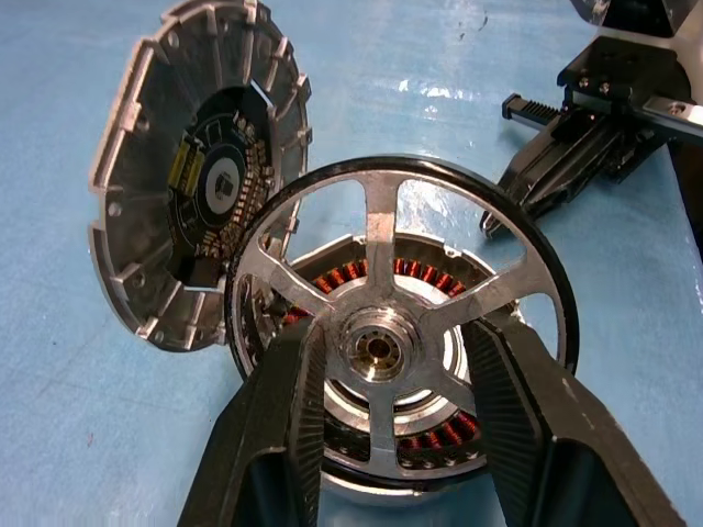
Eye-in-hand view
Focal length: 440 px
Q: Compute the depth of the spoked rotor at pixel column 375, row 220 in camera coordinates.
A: 89 mm
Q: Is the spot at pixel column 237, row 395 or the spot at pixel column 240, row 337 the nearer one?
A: The spot at pixel column 237, row 395
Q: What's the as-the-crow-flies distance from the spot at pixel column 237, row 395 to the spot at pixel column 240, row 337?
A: 40 mm
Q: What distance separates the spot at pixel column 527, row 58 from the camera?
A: 302 mm
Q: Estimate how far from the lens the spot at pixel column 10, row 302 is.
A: 183 mm
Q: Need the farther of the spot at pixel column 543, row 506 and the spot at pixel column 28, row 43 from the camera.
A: The spot at pixel column 28, row 43
